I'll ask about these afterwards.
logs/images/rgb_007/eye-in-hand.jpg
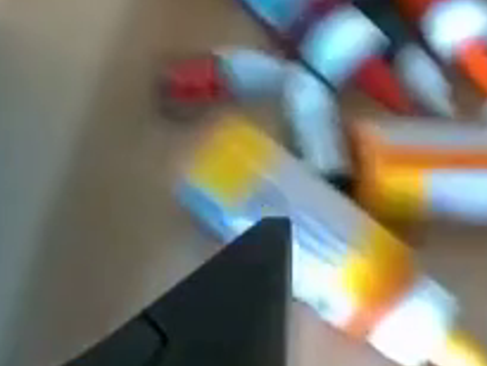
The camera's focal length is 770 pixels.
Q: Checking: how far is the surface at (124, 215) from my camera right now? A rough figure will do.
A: about 0.27 meters
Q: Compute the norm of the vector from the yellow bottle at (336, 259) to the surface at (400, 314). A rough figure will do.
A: about 0.03 meters
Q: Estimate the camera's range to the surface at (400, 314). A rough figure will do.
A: about 0.24 meters
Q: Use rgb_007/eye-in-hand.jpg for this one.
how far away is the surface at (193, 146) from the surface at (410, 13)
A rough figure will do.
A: about 0.10 meters
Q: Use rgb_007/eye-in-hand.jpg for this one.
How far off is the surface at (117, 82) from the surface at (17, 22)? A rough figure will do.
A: about 0.04 meters
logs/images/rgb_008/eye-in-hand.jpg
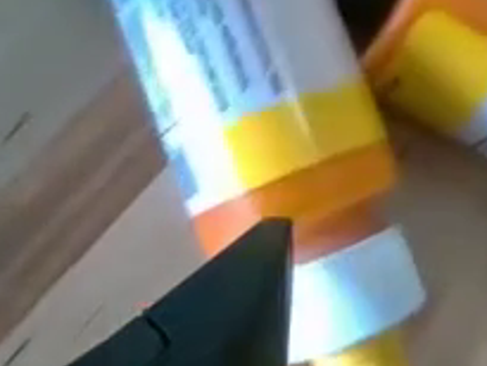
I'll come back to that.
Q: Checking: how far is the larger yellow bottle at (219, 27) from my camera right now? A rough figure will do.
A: about 0.12 meters
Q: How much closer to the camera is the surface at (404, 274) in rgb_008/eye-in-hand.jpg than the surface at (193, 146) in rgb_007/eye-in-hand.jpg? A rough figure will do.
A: 0.16 meters
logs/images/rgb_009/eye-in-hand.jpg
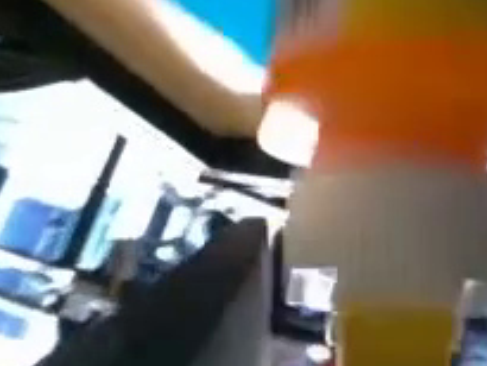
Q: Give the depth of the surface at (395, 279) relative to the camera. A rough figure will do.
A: about 0.09 meters
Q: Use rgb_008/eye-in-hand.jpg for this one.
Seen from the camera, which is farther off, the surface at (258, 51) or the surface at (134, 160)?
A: the surface at (134, 160)
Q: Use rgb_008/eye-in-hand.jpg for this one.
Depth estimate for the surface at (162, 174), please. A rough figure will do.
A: about 0.14 meters
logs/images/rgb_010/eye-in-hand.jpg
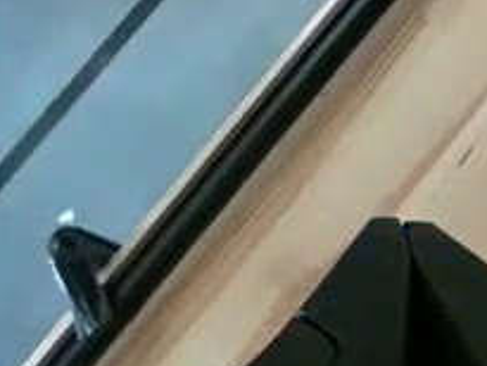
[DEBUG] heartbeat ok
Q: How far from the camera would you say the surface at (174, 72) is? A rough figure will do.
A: about 1.92 meters
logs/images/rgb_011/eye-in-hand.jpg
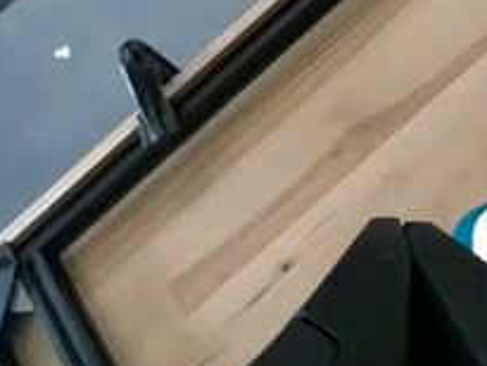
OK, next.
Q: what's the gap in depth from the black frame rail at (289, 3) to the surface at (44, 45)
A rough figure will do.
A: about 1.44 meters
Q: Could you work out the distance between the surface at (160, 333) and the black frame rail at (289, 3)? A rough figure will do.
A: about 0.22 meters
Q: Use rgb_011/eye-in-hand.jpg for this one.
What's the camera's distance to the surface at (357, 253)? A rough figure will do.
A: about 0.09 meters
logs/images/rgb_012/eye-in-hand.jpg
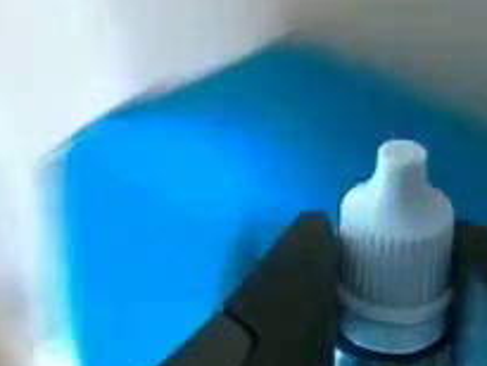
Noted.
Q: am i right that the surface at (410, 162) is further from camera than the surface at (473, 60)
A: no
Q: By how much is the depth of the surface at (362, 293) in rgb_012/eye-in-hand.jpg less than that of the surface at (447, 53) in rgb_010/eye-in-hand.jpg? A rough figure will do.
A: 0.35 meters
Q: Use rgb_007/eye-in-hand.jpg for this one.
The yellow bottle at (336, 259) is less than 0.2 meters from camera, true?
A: no
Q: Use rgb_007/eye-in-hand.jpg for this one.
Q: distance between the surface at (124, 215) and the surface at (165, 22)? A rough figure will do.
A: about 0.08 meters
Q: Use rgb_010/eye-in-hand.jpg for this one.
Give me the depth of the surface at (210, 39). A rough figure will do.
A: about 1.89 meters
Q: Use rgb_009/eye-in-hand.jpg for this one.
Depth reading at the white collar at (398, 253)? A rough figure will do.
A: about 0.09 meters
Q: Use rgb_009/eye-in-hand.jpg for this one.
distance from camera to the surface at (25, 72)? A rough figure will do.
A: about 0.31 meters
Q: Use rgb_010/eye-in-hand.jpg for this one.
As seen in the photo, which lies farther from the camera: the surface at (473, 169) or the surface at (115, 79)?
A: the surface at (115, 79)
